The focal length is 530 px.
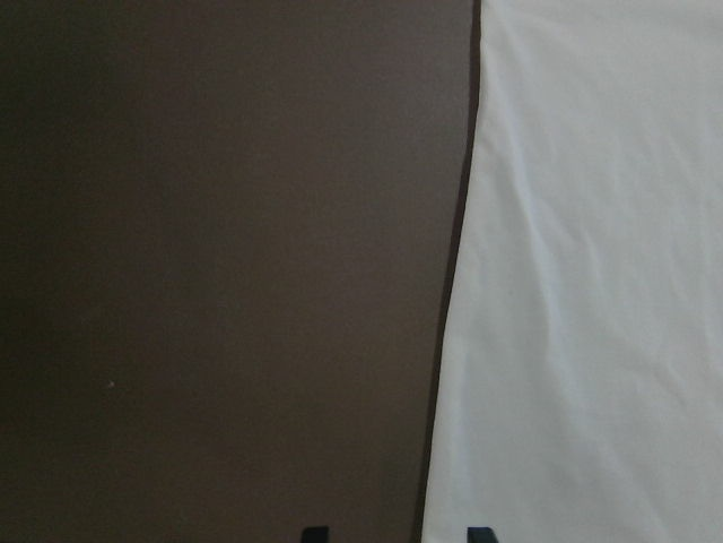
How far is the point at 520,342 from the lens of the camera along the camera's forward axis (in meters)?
0.211

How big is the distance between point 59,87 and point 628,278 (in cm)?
23.5

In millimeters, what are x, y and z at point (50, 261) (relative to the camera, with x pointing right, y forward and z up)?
(-101, 170, 4)

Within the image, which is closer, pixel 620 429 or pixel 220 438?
pixel 220 438

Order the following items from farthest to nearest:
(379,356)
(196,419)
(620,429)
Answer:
1. (620,429)
2. (379,356)
3. (196,419)

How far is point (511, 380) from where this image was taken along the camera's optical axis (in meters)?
0.207

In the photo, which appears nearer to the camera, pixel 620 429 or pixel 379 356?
pixel 379 356

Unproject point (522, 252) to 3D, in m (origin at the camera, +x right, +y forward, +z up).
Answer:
(0.066, 0.217, 0.009)

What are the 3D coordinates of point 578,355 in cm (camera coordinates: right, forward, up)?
(9.0, 21.8, -3.4)

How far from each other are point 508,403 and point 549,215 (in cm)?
8.1

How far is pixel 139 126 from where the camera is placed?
0.184 m

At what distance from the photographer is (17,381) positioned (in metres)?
0.163

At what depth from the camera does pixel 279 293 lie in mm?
189

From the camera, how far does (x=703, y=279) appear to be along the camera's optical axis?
0.790 ft

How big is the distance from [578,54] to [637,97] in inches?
1.38

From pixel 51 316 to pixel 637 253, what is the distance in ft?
0.762

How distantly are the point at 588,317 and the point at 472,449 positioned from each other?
0.247 ft

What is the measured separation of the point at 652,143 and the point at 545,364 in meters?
0.119

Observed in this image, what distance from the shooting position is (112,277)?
6.88 inches

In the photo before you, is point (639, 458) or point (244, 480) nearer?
point (244, 480)

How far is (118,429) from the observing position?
0.169 m

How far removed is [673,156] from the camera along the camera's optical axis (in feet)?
0.808

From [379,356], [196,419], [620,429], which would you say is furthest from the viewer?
[620,429]
